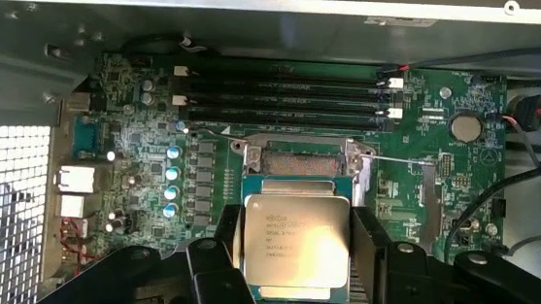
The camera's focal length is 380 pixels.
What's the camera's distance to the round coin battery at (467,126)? 0.272m
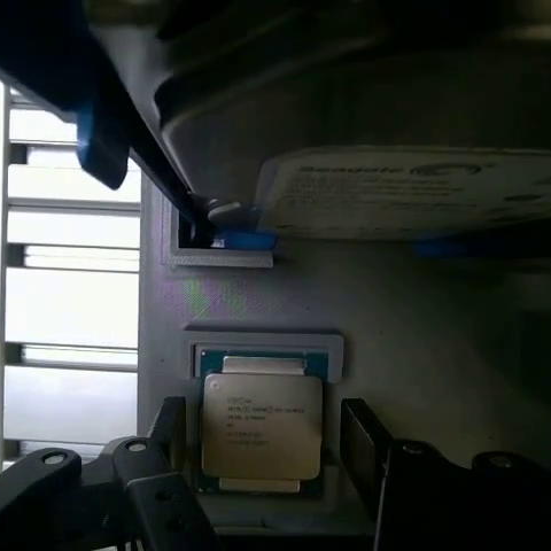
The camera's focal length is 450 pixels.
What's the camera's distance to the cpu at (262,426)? 0.153m
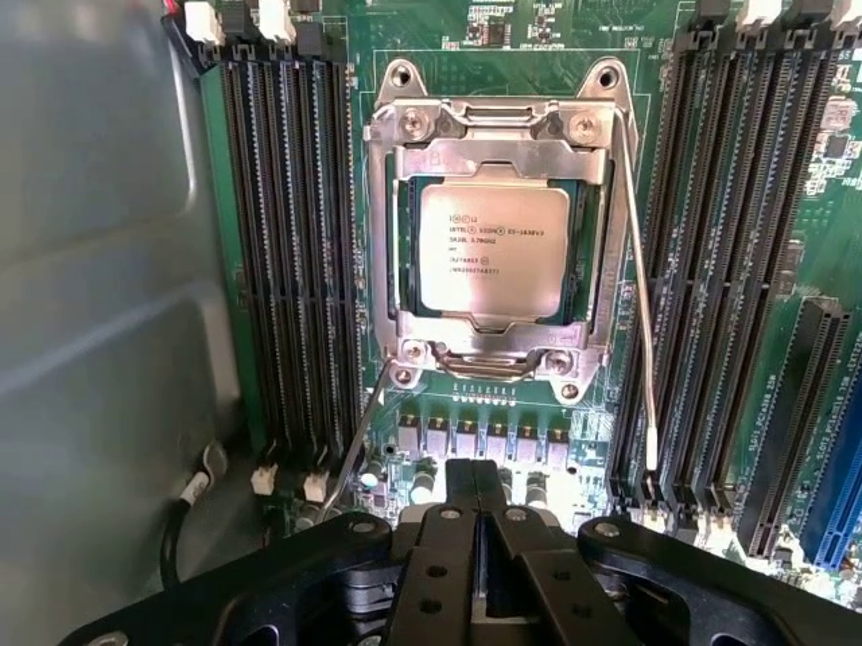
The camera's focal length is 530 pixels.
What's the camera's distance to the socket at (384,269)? 0.171m
